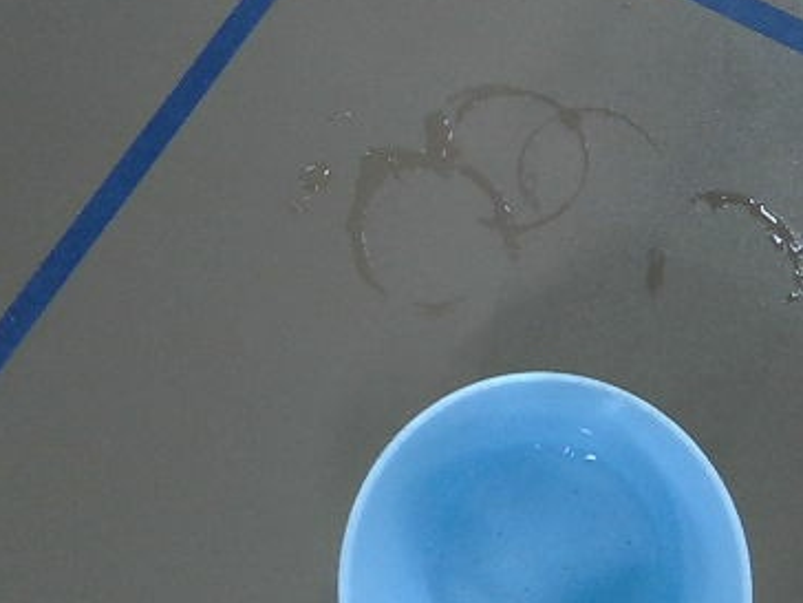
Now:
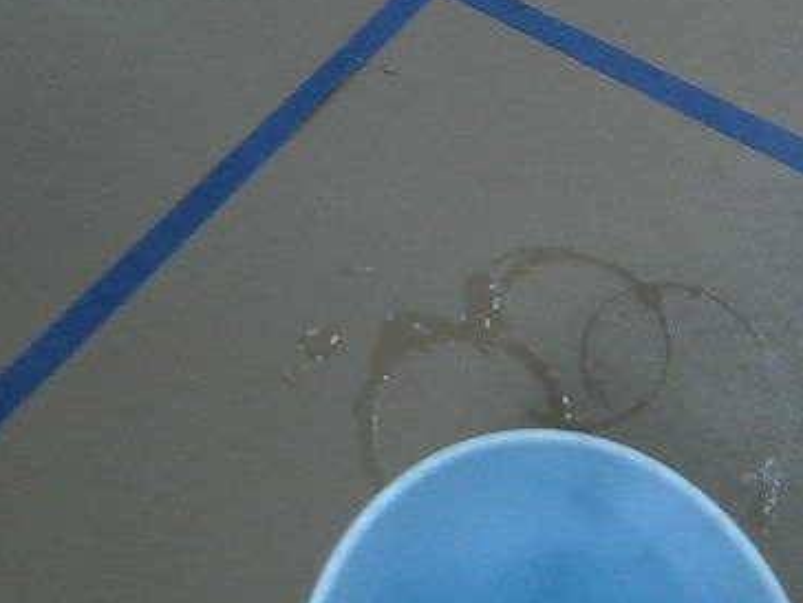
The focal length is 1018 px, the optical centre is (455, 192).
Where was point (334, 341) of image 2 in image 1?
[326, 174]
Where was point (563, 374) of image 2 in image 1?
[505, 188]
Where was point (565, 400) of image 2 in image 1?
[507, 208]
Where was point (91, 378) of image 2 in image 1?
[144, 219]
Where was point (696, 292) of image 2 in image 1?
[607, 113]
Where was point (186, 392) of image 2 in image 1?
[218, 223]
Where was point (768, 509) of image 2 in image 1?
[659, 277]
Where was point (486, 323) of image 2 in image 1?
[443, 152]
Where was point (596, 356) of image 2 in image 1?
[530, 171]
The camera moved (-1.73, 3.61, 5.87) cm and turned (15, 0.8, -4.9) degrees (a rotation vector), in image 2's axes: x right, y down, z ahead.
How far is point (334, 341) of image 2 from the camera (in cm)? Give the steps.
In image 1: (326, 174)
Lens distortion: small
Corrected for the turn = (326, 174) rotated by (-15, -0.8, 4.9) degrees = (298, 433)
Shift in y = 433 − 341 = 92 px
Pixels from centre = 433 − 192 = 241 px
Depth = (focal length × move down − pixels from centre × move ahead) ÷ shift = (1018 × 3.61 − 241 × 5.87) ÷ 92 = (3674.98 − 1414.67) ÷ 92 = 2260.31 ÷ 92 = 24.6 cm
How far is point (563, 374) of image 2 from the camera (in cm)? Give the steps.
In image 1: (505, 188)
Lens distortion: small
Corrected for the turn = (505, 188) rotated by (-15, -0.8, 4.9) degrees = (481, 464)
Shift in y = 464 − 374 = 90 px
Pixels from centre = 464 − 192 = 272 px
Depth = (focal length × move down − pixels from centre × move ahead) ÷ shift = (1018 × 3.61 − 272 × 5.87) ÷ 90 = (3674.98 − 1596.64) ÷ 90 = 2078.34 ÷ 90 = 23.1 cm
